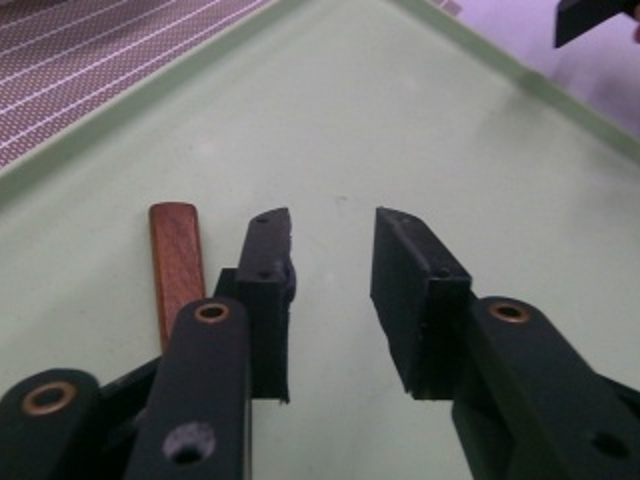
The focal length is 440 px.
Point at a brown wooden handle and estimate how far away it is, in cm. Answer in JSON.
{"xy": [175, 227], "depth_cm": 15.0}
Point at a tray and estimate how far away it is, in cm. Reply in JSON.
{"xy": [349, 107], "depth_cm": 21.7}
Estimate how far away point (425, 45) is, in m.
0.266
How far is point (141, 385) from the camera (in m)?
0.070
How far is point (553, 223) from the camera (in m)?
0.219
